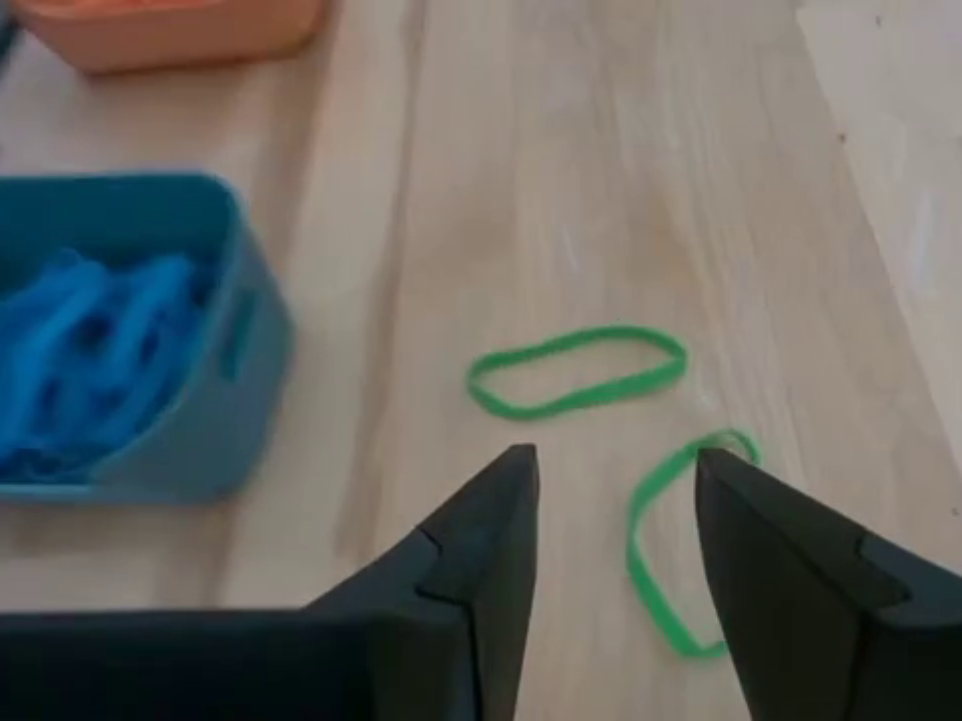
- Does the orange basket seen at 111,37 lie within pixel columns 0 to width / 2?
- Yes
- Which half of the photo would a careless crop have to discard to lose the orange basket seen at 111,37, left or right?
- Left
